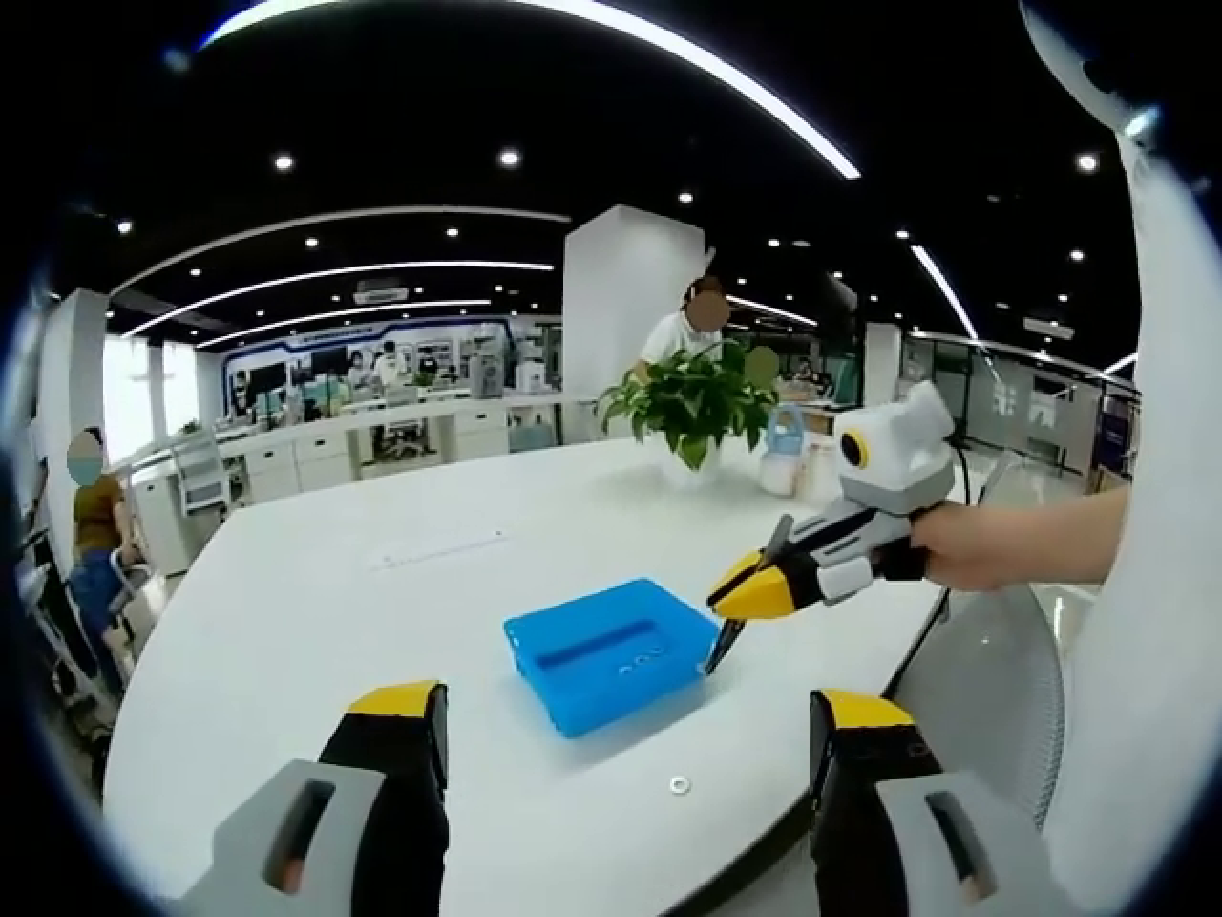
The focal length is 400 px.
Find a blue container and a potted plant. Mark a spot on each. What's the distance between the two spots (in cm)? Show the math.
Blue container: at (600, 654), depth ≈ 38.4 cm
Potted plant: at (697, 400), depth ≈ 75.5 cm
Difference across the image ≈ 37.7 cm
Depth difference = 75.5 − 38.4 = 37.1 cm
Total distance = √(difference across the image² + depth difference²) = √(37.7² + 37.1²) = 52.9 cm
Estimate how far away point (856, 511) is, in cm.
24.9
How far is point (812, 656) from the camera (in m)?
0.375
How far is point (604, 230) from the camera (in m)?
2.883
